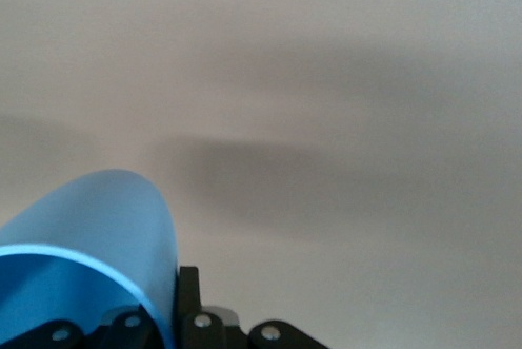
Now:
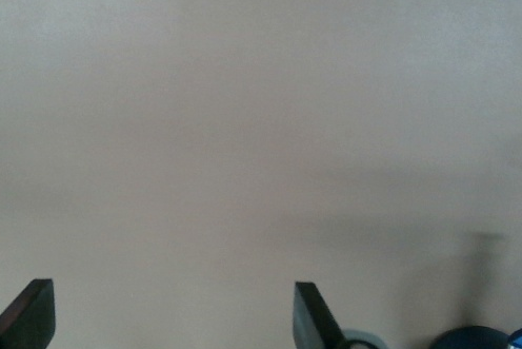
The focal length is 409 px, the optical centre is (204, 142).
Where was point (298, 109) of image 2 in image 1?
[469, 93]
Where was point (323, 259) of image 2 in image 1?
[445, 322]
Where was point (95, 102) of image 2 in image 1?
[75, 63]
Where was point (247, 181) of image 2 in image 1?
[350, 211]
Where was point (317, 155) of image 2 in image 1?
[480, 174]
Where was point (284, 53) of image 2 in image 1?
out of view
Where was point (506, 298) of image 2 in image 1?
out of view
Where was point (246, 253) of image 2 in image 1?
[327, 311]
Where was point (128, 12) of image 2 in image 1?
out of view
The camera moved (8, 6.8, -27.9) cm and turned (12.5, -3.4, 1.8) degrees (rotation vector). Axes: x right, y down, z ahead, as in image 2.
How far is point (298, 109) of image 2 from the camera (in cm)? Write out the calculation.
In image 1: (469, 93)
Lens distortion: small
Without the rotation = (469, 93) rotated by (-12.5, 3.4, -1.8) degrees = (503, 173)
Parallax in x = 503 - 298 = 205 px
Pixels from centre = 503 - 204 = 299 px
Depth = (focal length * move right - pixels from centre * move ahead) / parallax = (409 * 8 - 299 * (-27.9)) / 205 = (3272 - (-8342.1)) / 205 = 11614.1 / 205 = 56.7 cm
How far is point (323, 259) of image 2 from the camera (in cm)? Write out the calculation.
In image 1: (445, 322)
Lens distortion: small
Without the rotation = (445, 322) rotated by (-12.5, 3.4, -1.8) degrees = (523, 443)
Parallax in x = 523 - 323 = 200 px
Pixels from centre = 523 - 204 = 319 px
Depth = (focal length * move right - pixels from centre * move ahead) / parallax = (409 * 8 - 319 * (-27.9)) / 200 = (3272 - (-8900.1)) / 200 = 12172.1 / 200 = 60.9 cm
